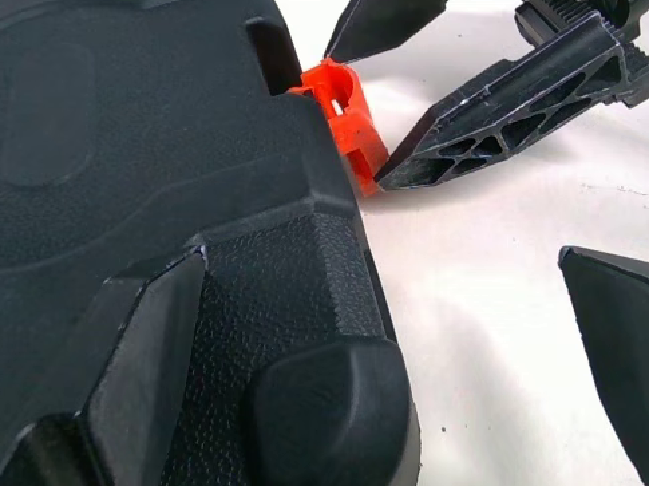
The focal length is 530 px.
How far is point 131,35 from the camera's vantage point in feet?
0.499

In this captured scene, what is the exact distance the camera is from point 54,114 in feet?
0.446

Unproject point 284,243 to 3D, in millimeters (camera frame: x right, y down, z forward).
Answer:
(-8, 0, 107)

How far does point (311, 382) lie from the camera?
0.288 feet

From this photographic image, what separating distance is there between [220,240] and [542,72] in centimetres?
9.7

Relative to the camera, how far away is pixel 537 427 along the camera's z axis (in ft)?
0.424

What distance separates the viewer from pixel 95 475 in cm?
6.3

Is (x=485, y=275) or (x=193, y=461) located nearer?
(x=193, y=461)

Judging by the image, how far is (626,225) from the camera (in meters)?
0.162

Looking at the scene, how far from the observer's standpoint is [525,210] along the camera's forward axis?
0.166 meters

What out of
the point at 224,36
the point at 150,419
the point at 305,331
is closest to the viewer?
the point at 150,419

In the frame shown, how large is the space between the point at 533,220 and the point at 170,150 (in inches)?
4.36

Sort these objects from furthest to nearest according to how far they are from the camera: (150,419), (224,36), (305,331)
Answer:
(224,36)
(305,331)
(150,419)

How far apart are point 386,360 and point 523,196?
10.2 cm

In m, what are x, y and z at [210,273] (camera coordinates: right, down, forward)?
(-0.023, 0.006, 0.105)

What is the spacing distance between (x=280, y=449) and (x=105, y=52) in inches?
4.79

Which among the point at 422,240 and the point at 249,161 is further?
the point at 422,240

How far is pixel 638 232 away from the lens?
0.160m

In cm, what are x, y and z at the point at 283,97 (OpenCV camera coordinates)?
(-1.0, -3.6, 13.1)

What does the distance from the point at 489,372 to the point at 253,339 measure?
73mm

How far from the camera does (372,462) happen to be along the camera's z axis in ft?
0.271

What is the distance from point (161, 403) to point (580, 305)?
74 millimetres

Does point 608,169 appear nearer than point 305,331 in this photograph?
No
